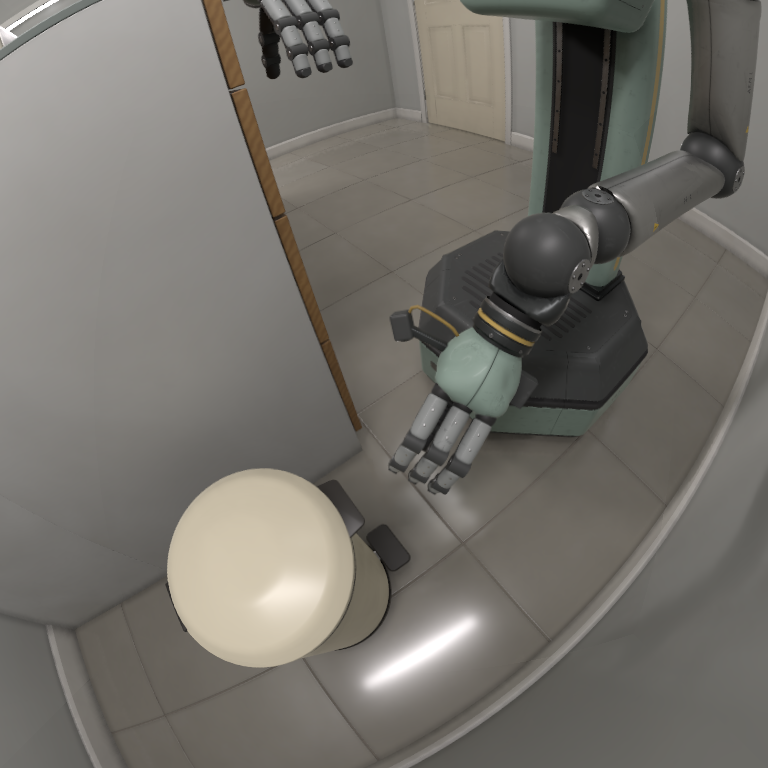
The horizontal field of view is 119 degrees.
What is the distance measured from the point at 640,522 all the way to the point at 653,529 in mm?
38

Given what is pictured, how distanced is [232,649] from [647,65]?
3.132ft

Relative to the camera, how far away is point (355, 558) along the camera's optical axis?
0.386m

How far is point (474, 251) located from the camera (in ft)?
2.713

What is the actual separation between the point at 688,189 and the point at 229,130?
0.485 metres

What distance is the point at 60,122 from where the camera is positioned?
17.4 centimetres

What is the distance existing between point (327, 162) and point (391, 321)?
7.317 ft

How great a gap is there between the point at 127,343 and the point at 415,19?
115.18 inches

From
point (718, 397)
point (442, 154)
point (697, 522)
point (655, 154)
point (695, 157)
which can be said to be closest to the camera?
point (695, 157)

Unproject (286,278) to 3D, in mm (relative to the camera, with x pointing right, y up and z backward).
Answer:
(-124, 134, -446)

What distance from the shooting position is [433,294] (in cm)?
80.1

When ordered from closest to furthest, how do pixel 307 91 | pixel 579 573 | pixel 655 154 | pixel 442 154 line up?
pixel 579 573
pixel 655 154
pixel 442 154
pixel 307 91

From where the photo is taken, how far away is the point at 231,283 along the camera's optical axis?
15.86 inches

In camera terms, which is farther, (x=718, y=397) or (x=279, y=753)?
(x=718, y=397)

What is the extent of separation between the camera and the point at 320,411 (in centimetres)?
66.1

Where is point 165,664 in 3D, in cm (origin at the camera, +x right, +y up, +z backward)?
(-49.8, -64.0, -56.5)

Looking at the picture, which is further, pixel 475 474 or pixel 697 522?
pixel 475 474

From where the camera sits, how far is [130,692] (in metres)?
0.511

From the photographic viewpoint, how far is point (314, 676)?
1.821ft

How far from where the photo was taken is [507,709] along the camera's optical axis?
1.285ft

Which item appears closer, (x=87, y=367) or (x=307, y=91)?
(x=87, y=367)

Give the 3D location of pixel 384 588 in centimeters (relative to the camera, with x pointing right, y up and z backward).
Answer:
(0.1, -35.8, -57.9)

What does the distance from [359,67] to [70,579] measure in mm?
3351
